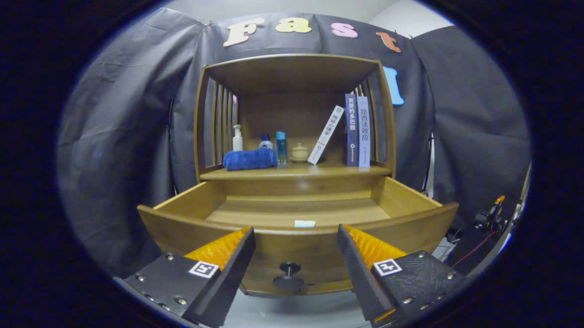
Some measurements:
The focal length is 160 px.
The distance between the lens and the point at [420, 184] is 92.6 cm.
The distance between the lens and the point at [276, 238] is 15.4 cm.
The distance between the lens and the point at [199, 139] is 40.9 cm.
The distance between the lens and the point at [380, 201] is 42.7 cm.
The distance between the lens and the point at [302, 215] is 41.1 cm.
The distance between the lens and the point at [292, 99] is 72.8 cm.
